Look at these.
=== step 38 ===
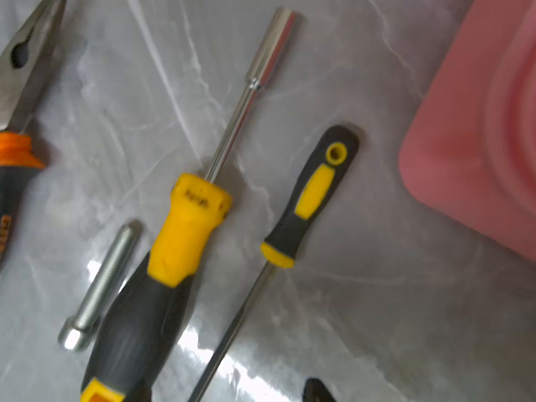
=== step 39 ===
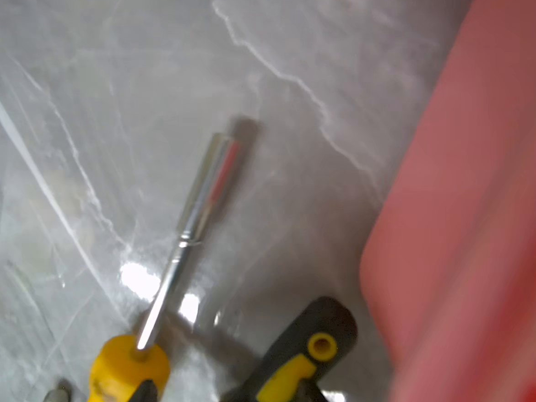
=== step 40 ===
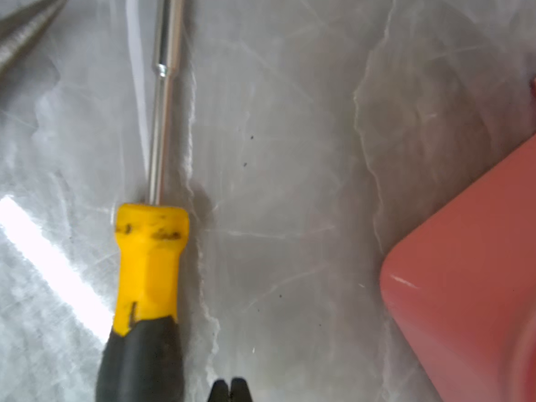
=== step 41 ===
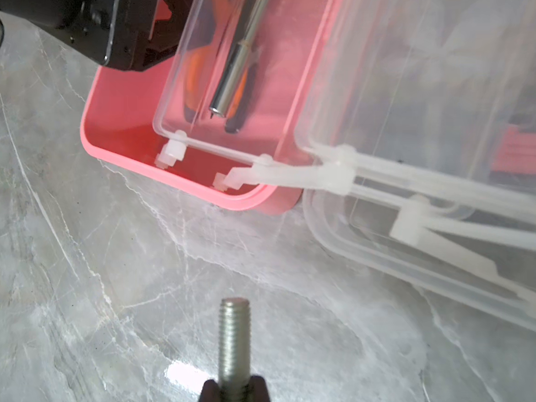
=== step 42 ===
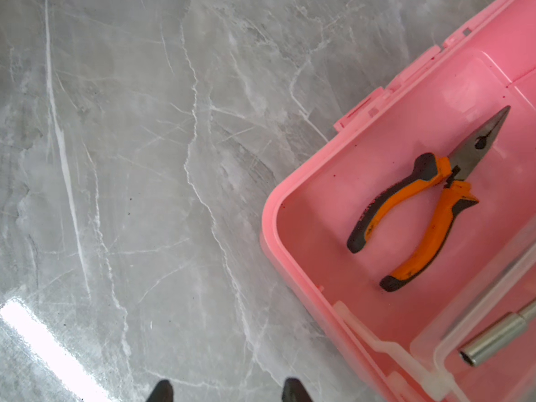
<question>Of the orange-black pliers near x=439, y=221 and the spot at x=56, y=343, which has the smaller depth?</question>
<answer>the spot at x=56, y=343</answer>
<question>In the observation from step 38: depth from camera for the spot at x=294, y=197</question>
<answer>roughly 13.7 cm</answer>
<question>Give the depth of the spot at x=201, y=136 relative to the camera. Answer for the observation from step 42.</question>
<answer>roughly 24.4 cm</answer>
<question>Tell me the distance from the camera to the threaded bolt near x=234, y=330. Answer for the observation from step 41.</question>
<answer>roughly 9.1 cm</answer>
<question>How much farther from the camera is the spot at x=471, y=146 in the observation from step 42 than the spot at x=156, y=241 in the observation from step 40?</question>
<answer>16.1 cm</answer>
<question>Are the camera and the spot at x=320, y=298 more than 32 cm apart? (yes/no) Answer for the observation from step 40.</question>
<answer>no</answer>
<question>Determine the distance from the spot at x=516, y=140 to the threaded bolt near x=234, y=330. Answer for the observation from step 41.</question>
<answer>roughly 18.3 cm</answer>
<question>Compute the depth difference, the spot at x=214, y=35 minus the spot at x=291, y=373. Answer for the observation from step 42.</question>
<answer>roughly 4.3 cm</answer>
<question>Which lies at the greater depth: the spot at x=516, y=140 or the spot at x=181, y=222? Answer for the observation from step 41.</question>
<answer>the spot at x=181, y=222</answer>
